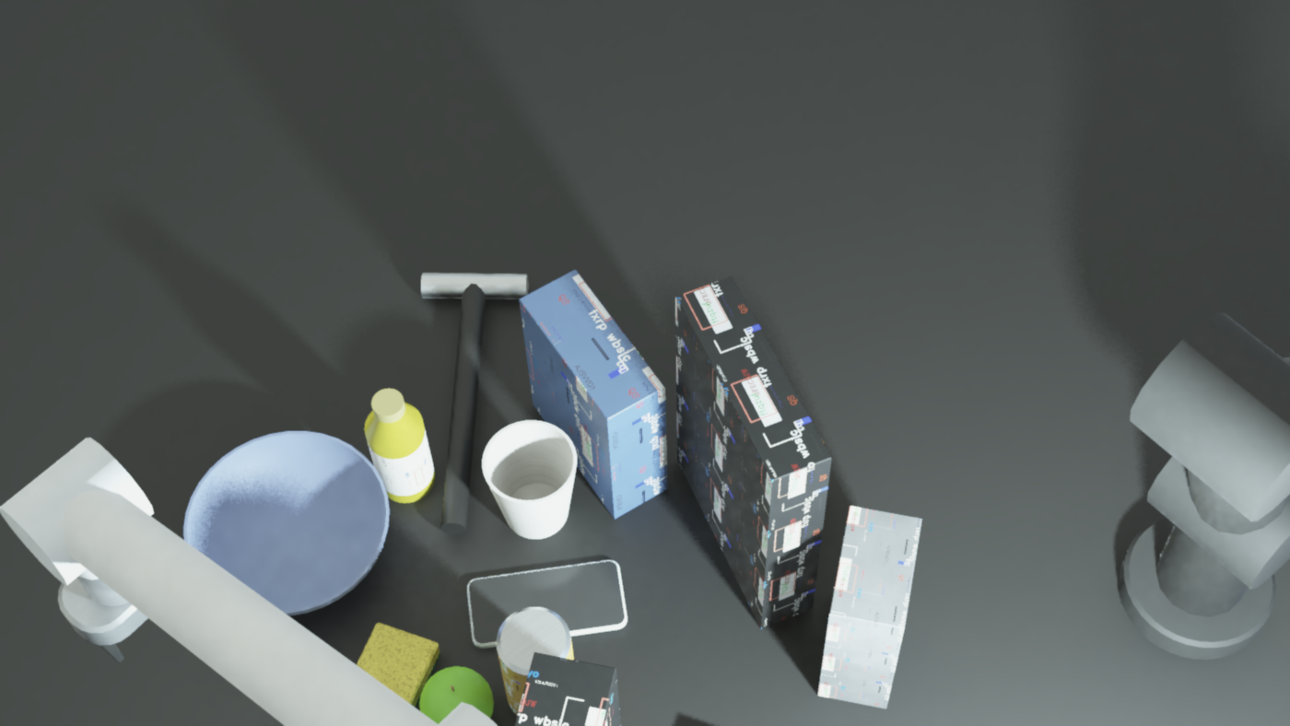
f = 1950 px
<question>Give me the direct distance from the bowl at (291,518) to the box at (869,606). (in metres) A rough figure will do. Answer in JSON.</question>
<answer>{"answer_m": 0.6}</answer>
<question>The box at (869,606) and the spot at (669,417): which of them is farther from the lens? Answer in JSON.</question>
<answer>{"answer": "spot at (669,417)"}</answer>
<question>how far away is the cup at (531,475) from the camera in this shot
(in metres) A rough figure will do. Answer in JSON.</question>
<answer>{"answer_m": 1.9}</answer>
<question>How much distance separates the camera from the spot at (342,565) (metres)? A rough figure will do. Answer in JSON.</question>
<answer>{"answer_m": 1.9}</answer>
<question>The spot at (22,599) — depth (metres)? A rough figure will do. Answer in JSON.</question>
<answer>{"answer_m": 1.9}</answer>
<question>How long would a straight line from the spot at (669,417) to the spot at (468,497) be (metres)? A rough figure will do. Answer in JSON.</question>
<answer>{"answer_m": 0.2}</answer>
<question>Estimate the distance between the camera and the bowl at (291,518). (in metres) A rough figure will do. Answer in JSON.</question>
<answer>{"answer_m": 1.9}</answer>
<question>The spot at (22,599) from the cup at (531,475), distance (metres)? A rough figure will do. Answer in JSON.</question>
<answer>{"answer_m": 0.5}</answer>
